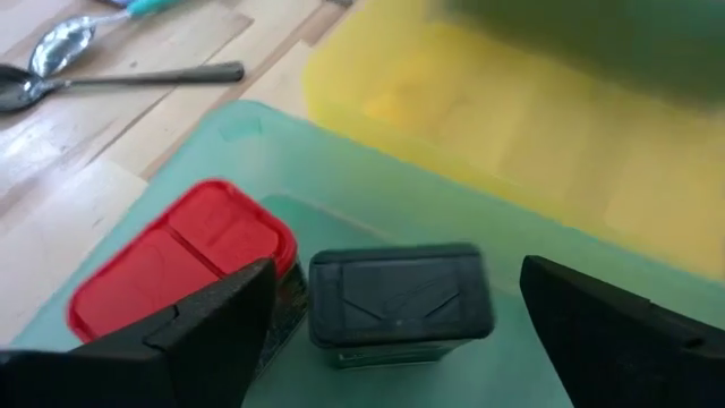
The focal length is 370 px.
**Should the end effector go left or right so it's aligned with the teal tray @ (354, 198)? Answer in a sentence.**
Compared with the jaws, the teal tray is off to the left.

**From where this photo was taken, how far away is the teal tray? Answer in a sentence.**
The teal tray is at a depth of 21.7 cm.

